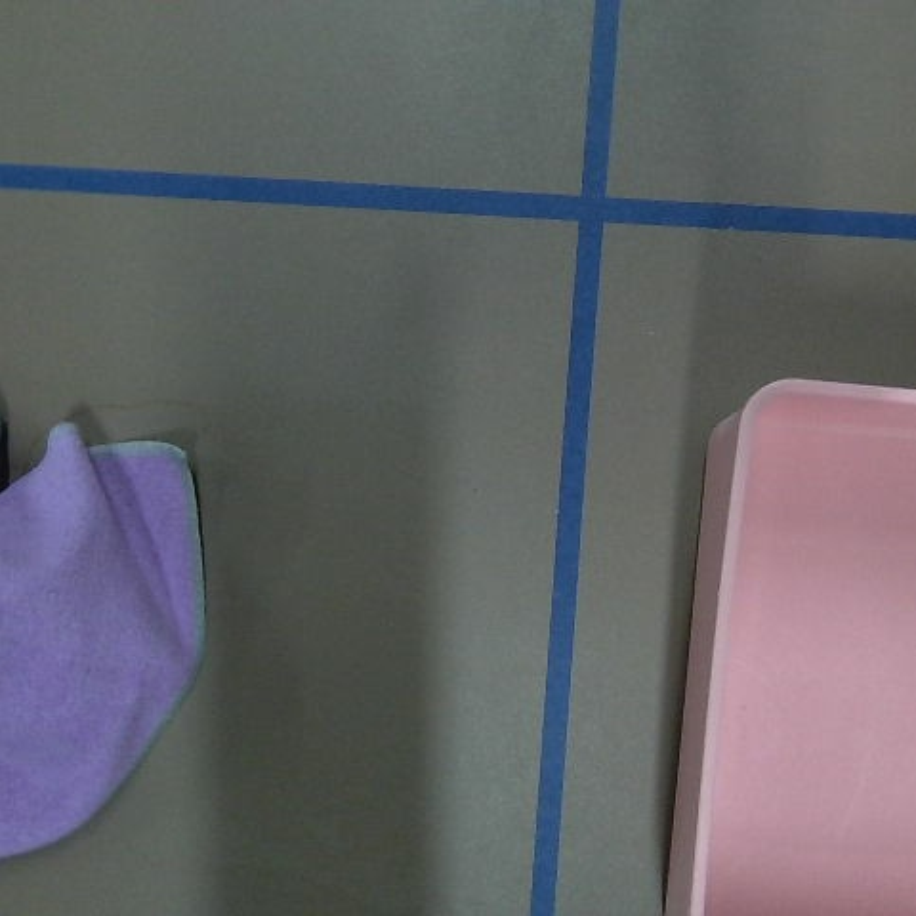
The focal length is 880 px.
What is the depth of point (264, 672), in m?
0.368
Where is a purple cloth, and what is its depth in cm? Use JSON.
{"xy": [56, 602], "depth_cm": 32.0}
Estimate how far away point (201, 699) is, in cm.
37.0
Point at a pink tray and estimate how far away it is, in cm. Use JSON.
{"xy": [905, 716], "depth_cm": 35.5}
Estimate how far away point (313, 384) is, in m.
0.363
